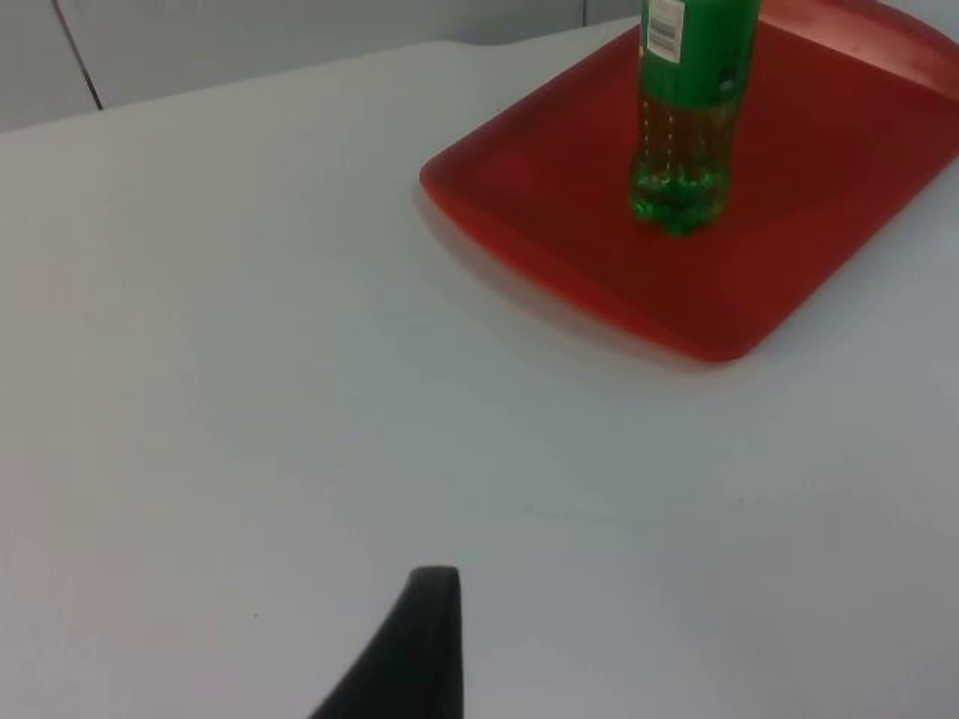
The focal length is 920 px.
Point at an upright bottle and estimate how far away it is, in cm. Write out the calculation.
Location: (687, 135)
Edge pixels: (638, 112), (737, 119)
Apparent size = sqrt((737 - 638)**2 + (119 - 112)**2) = 99 px
True size ~ 5.6 cm
Depth = focal length * true size / apparent size = 920 * 5.6 / 99 = 52.0 cm
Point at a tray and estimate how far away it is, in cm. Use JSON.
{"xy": [570, 240], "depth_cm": 58.4}
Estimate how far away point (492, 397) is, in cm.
50.7
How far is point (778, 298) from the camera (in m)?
0.537
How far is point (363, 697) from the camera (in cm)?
8.3
